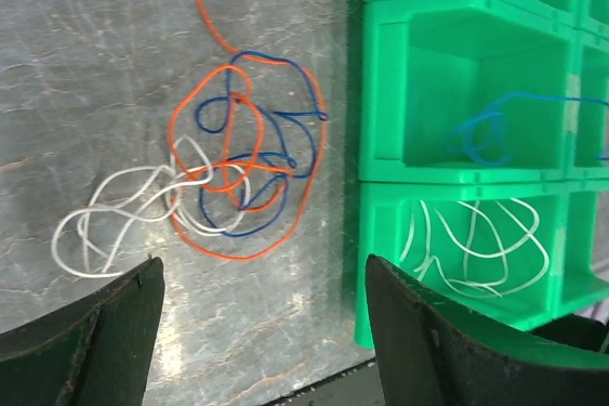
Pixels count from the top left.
the green tray at pixel (444, 54) less than 520 mm from the end effector fingertips
=> yes
